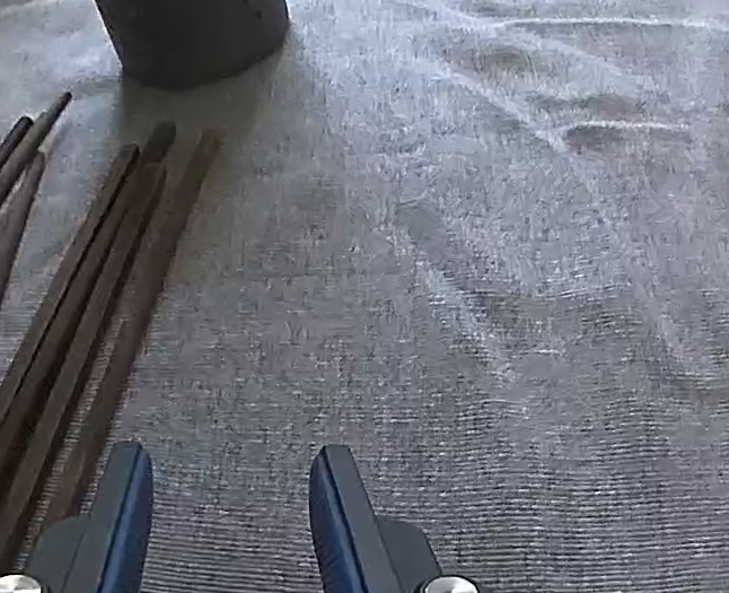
Q1. Estimate the camera's range to the point at column 52, row 32.
A1. 0.309m

Q2. Estimate the camera's range to the point at column 268, row 190.
A2. 0.215m

Q3. Estimate the camera's range to the point at column 570, row 203.
A3. 0.198m

Q4. Estimate the camera's range to the point at column 701, row 580.
A4. 0.130m

Q5. Estimate the camera's range to the point at column 28, row 295.
A5. 0.199m

Q6. Estimate the camera's range to the point at column 706, row 40.
A6. 0.243m

Q7. Find the real distance, not the image one, between the point at column 52, row 32 and the point at column 701, row 580.
A7. 0.351m

Q8. depth from camera for the point at column 293, row 55
A8. 0.262m

